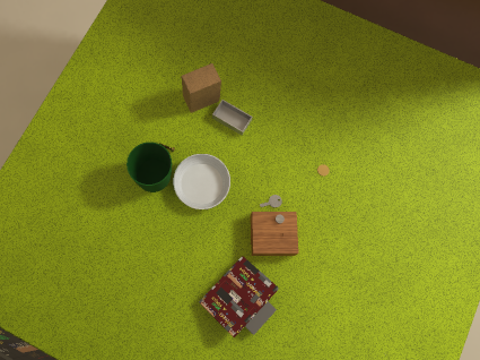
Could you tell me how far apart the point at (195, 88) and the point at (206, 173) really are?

0.162 m.

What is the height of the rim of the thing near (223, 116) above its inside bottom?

0.019 m.

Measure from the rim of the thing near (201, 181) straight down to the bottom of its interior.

0.021 m.

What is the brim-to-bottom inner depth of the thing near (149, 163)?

0.079 m.

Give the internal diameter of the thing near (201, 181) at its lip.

0.101 m.

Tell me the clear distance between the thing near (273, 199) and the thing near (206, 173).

0.064 m.

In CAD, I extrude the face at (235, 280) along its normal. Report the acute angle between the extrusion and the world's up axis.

20 degrees.

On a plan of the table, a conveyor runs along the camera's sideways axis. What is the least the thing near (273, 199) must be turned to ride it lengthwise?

26 degrees.

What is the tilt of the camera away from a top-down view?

15 degrees.

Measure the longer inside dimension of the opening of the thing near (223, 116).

0.064 m.

